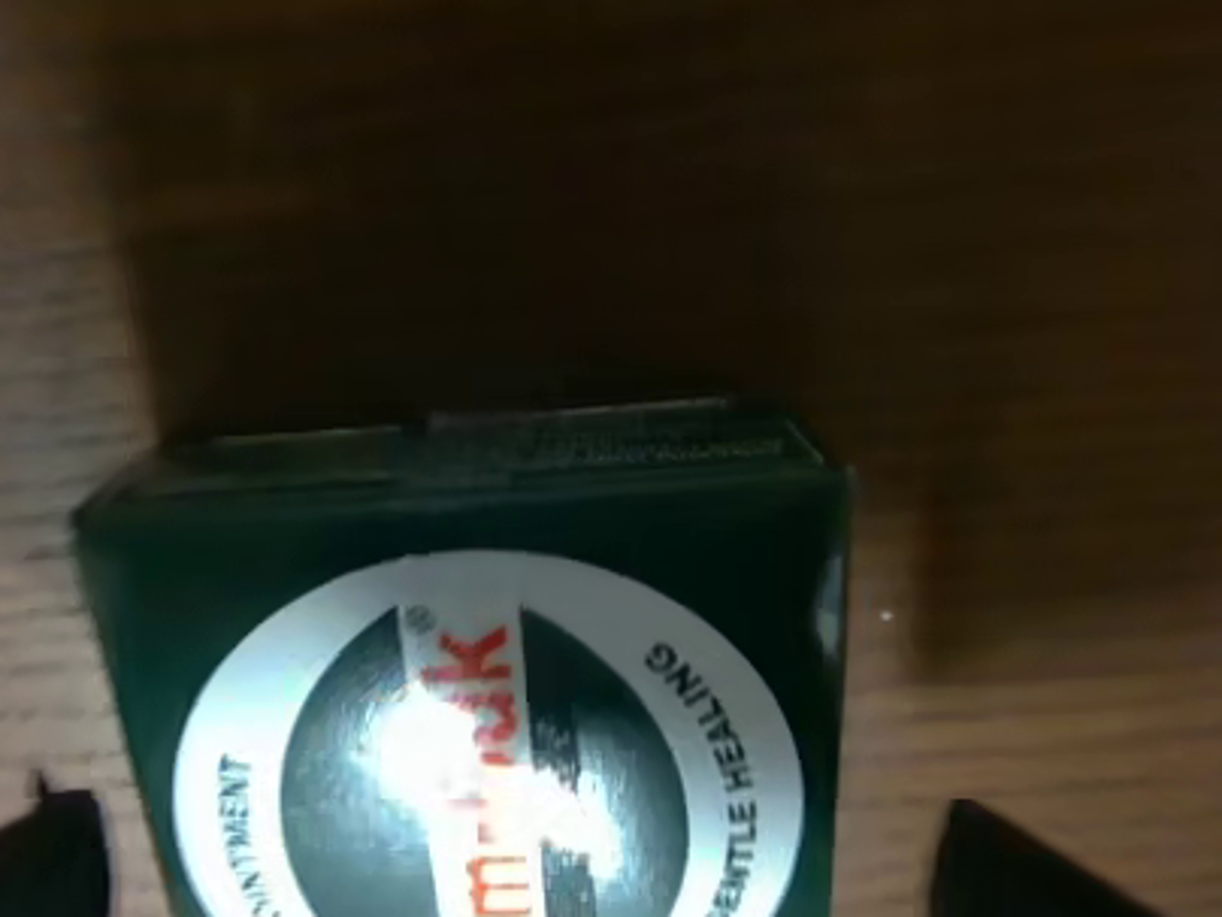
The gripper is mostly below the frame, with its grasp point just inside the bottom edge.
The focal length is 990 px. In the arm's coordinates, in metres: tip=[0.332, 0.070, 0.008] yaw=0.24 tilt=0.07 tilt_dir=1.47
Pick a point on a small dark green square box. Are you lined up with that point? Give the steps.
Small dark green square box: at (467, 733)
Spot straight below the gripper: (515, 876)
Gap right in the picture: about -0.004 m
Gap up in the picture: about 0.022 m
Picture right, in the arm's axes = (cos(yaw), sin(yaw)) = (cos(0.24), sin(0.24)) = (0.971, 0.238)
Picture up, in the arm's axes = (-sin(yaw), cos(yaw)) = (-0.238, 0.971)
Move = gap right * picture right + gap up * picture up = -0.004 * (0.971, 0.238) + 0.022 * (-0.238, 0.971) = (-0.009, 0.020) m
Target = tip + move = (0.332, 0.070) + (-0.009, 0.020) = (0.323, 0.090) m
Length of the move = sqrt((-0.009)^2 + 0.020^2) = 0.022 m
Lined up (within 0.02 m)? 0.022 >= 0.02, so no
